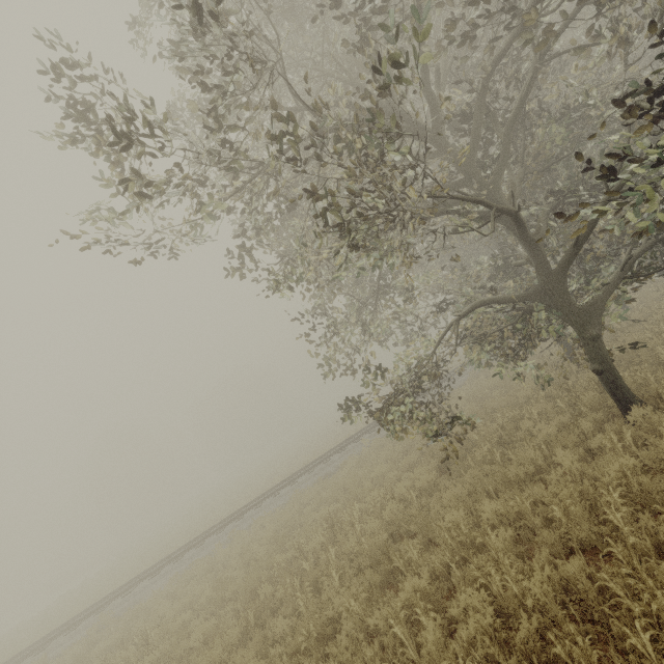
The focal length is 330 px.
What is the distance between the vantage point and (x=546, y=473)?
7070mm

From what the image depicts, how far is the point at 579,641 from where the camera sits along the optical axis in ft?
10.7

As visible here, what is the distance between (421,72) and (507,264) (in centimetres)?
655

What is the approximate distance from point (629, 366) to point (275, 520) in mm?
13825

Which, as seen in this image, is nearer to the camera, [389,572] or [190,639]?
[389,572]

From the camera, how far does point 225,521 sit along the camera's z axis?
18.7m

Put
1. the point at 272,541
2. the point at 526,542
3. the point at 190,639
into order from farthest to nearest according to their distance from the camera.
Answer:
the point at 272,541, the point at 190,639, the point at 526,542

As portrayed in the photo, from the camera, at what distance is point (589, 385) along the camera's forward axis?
8.99 m

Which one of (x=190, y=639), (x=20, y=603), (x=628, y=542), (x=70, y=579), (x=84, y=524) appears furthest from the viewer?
(x=84, y=524)

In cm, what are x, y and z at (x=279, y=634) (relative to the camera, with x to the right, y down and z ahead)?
(-109, 628, 689)

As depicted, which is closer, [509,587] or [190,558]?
[509,587]

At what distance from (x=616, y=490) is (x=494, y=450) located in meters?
3.38

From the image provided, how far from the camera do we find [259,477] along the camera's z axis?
31.2 m

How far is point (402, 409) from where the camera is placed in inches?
327

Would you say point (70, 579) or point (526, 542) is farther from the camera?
point (70, 579)

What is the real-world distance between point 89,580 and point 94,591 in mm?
10166

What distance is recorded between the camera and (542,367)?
939cm

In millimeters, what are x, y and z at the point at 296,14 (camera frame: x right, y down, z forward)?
(-1008, -8957, 9352)

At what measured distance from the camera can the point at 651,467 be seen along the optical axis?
5785 millimetres
